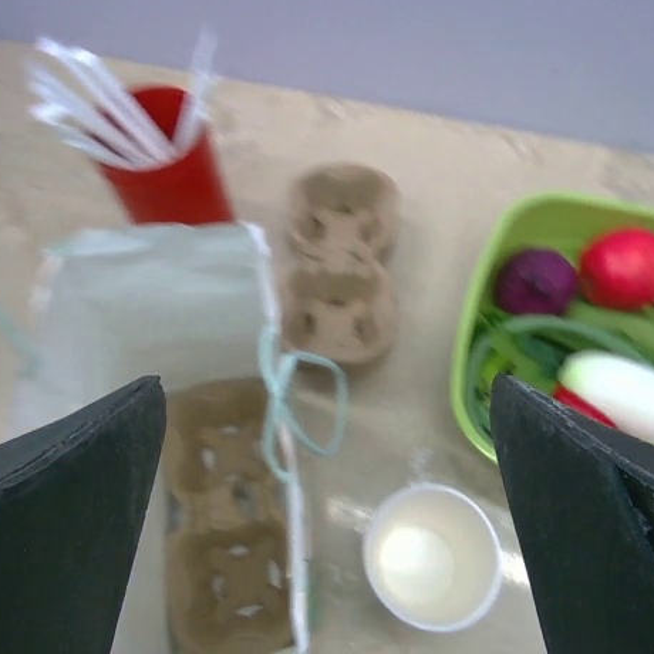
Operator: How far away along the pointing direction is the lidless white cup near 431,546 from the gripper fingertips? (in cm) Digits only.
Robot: 6.9
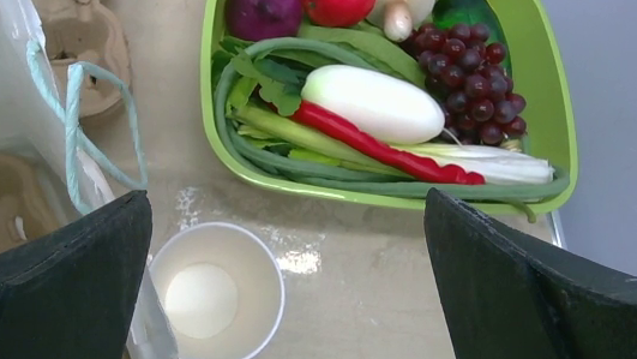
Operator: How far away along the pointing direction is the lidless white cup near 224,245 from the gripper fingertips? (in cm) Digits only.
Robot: 8.5
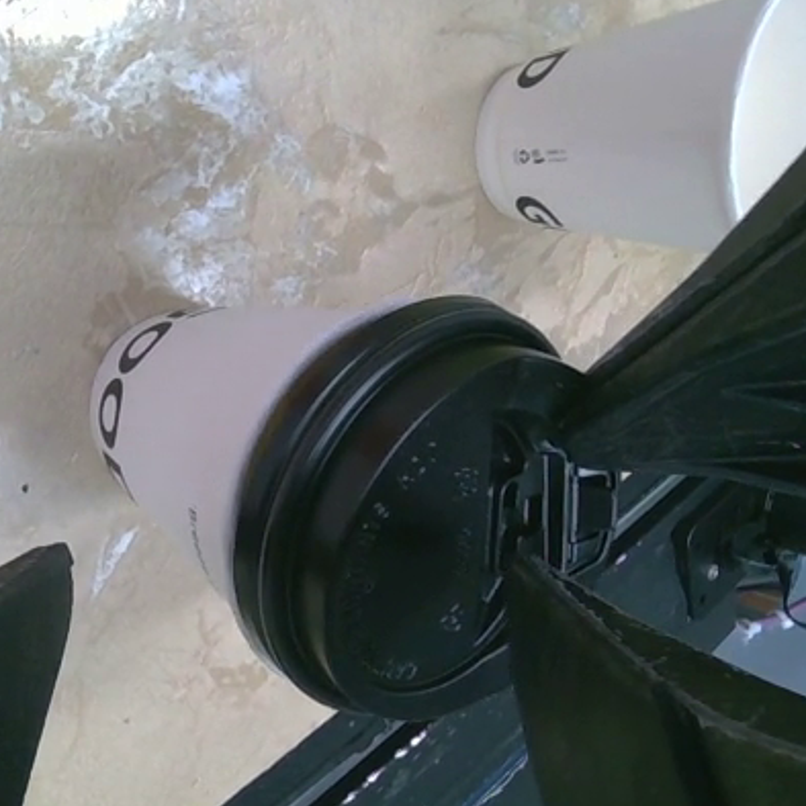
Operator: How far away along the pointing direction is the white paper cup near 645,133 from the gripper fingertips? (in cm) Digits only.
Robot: 14.7
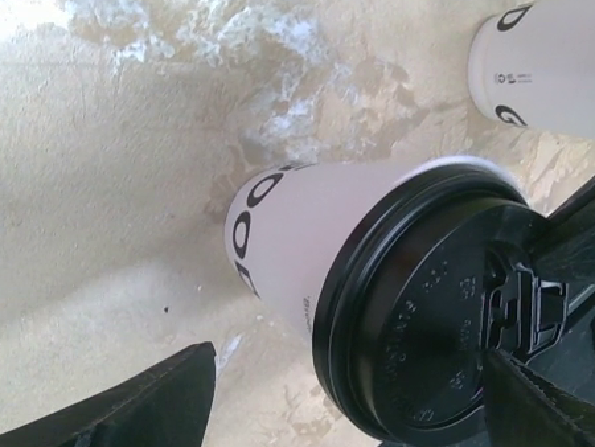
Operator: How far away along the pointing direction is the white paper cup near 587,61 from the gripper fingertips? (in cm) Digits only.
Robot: 14.0
